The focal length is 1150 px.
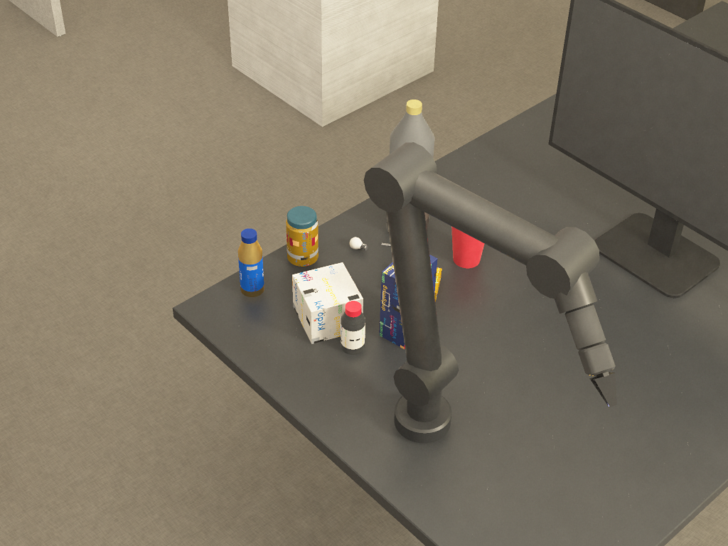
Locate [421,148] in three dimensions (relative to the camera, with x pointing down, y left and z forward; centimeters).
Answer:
(-18.6, -8.6, 170.7)

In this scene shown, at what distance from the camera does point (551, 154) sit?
2616mm

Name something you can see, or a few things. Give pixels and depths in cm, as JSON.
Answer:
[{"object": "bulb", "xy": [357, 244], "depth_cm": 234.6}, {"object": "monitor", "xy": [648, 136], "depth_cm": 222.6}]

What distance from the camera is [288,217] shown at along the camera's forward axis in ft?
7.397

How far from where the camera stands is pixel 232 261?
3.341m

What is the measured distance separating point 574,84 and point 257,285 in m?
0.754

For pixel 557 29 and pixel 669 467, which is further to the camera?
pixel 557 29

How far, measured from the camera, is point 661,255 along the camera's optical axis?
2350 mm

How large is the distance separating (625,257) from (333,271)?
0.614 m

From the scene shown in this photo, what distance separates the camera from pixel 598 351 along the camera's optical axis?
164.4cm

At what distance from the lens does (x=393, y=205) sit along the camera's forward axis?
1694mm

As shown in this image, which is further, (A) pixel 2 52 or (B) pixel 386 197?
(A) pixel 2 52

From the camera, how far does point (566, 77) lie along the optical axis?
91.33 inches

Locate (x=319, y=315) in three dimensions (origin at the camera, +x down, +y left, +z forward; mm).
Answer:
(78, 82, 2117)

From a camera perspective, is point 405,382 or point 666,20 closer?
point 405,382

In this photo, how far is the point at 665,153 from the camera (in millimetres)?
2212

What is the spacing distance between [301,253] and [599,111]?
2.169 feet

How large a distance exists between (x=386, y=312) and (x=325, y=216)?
1405mm
